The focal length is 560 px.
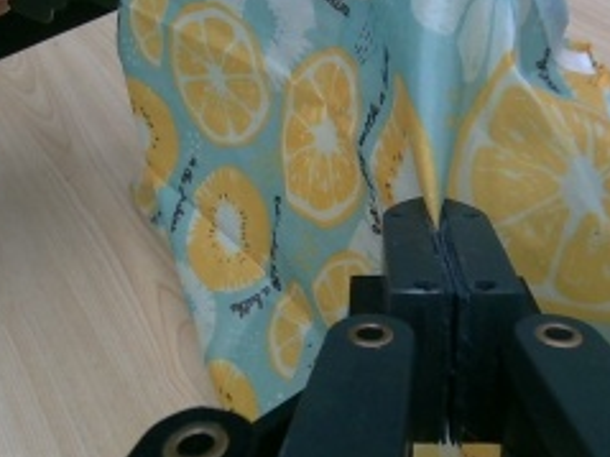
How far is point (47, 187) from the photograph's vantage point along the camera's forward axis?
380mm

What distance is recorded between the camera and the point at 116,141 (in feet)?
1.30

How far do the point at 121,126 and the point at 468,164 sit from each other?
1.100 ft

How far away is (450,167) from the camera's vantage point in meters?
0.12

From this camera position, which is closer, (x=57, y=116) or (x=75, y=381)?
(x=75, y=381)

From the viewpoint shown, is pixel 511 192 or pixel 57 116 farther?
pixel 57 116

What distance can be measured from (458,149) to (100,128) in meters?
0.34

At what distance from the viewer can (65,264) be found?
1.112 feet

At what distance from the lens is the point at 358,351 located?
69 mm

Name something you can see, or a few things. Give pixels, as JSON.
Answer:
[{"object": "bag", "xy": [353, 121]}]

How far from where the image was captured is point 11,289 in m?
0.33

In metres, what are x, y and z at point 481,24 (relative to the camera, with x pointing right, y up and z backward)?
(0.039, 0.045, -0.116)

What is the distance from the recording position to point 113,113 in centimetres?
41.7

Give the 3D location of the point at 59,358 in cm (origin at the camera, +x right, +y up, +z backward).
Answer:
(-12.3, -6.6, -30.2)

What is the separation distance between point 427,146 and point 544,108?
2.6 centimetres

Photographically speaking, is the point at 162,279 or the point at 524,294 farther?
the point at 162,279

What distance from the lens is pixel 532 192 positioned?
0.363ft
